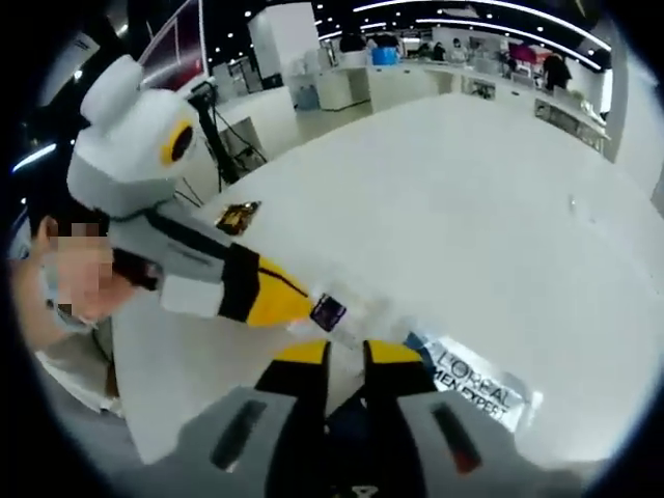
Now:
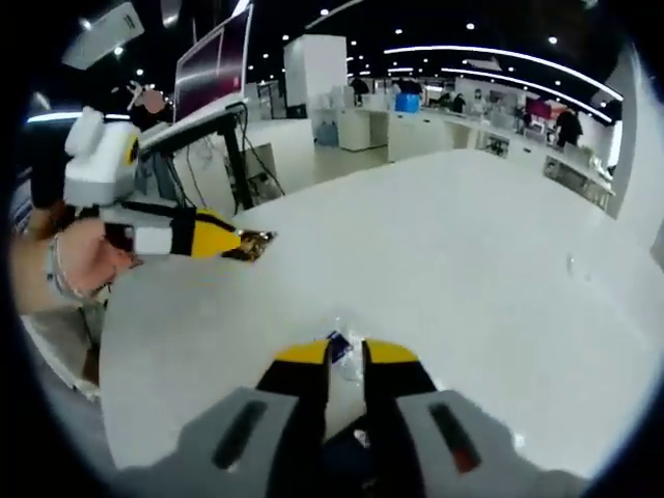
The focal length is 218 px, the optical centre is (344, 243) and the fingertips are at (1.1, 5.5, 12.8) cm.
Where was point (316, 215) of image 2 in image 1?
[300, 176]
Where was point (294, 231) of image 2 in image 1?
[279, 199]
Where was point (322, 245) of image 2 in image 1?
[308, 205]
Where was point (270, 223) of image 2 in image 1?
[254, 194]
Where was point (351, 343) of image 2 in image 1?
[345, 306]
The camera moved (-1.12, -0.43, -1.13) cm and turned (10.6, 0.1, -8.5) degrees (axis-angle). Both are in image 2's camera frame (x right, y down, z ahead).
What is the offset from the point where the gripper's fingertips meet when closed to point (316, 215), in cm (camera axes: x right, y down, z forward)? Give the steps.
In image 1: (300, 176)
Lens distortion: small
Without the rotation = (300, 176) rotated by (-10.6, -0.1, 8.5) degrees = (308, 213)
Parallax in x = 308 - 316 = -8 px, too small to triangulate
Estimated depth ≈ 31.5 cm
Right of the camera ≈ -4.0 cm
Down from the camera ≈ -4.2 cm
From the fingertips = (right, down, depth) - fingertips = (-4.0, -4.2, 31.5) - (1.1, 5.5, 12.8) = (-5.1, -9.7, 18.7) cm
Would the fingertips close on that exact spot? no
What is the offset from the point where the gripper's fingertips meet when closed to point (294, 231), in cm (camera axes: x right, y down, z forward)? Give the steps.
In image 1: (279, 199)
Lens distortion: too large to triangulate
Estimated depth ≈ 28.4 cm
Right of the camera ≈ -6.7 cm
Down from the camera ≈ -1.6 cm
From the fingertips = (right, down, depth) - fingertips = (-6.7, -1.6, 28.4) - (1.1, 5.5, 12.8) = (-7.8, -7.1, 15.6) cm
Would the fingertips close on that exact spot? no
